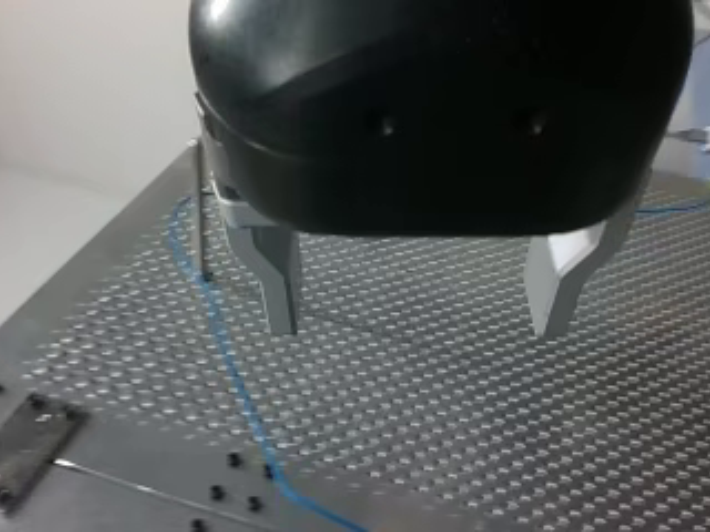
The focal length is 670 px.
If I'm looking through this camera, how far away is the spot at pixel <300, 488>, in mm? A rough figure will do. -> Looks like 517 mm.
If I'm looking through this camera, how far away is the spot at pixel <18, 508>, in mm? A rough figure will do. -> Looks like 480 mm.
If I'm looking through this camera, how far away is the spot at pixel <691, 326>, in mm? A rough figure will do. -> Looks like 720 mm.
